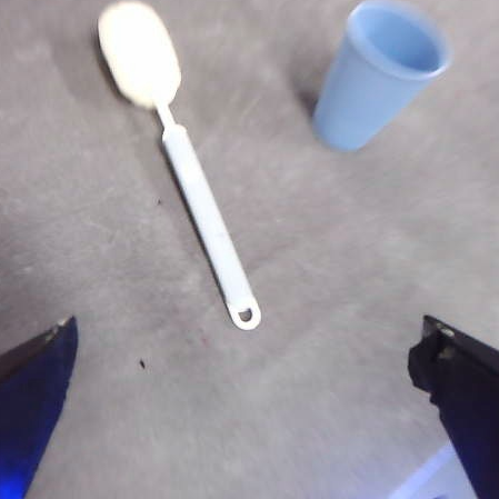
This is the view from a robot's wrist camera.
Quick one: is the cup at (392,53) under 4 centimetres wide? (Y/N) N
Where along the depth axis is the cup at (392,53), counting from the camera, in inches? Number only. 16.6
